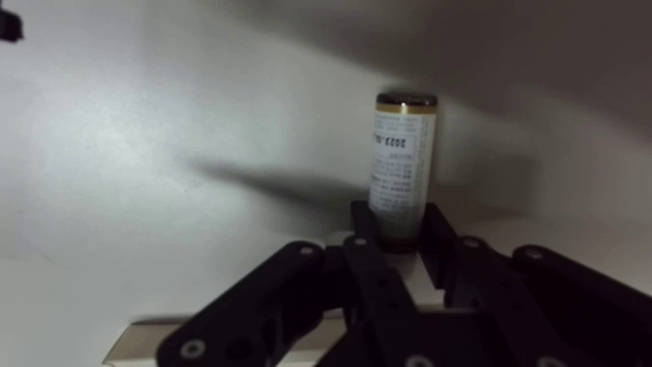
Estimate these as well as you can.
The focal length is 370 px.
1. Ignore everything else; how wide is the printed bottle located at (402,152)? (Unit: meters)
0.023 meters or so.
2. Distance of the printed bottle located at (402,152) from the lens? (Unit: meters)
About 0.143 meters from the camera.
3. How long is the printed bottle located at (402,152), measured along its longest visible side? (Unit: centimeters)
About 6.1 centimeters.
